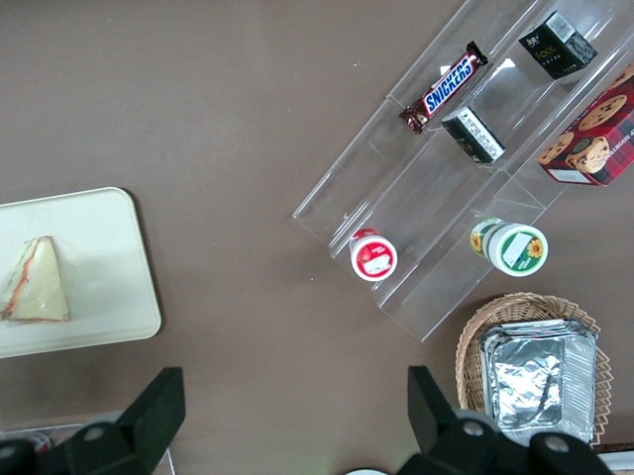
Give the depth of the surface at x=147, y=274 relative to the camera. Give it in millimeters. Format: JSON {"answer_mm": 638}
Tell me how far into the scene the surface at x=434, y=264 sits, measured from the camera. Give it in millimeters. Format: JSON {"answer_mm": 620}
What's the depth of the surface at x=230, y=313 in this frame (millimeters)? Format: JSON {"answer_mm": 651}
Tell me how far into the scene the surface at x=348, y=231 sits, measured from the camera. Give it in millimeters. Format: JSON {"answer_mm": 615}
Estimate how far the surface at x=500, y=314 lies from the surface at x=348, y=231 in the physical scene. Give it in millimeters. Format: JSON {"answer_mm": 277}
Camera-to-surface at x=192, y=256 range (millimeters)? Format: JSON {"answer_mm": 634}
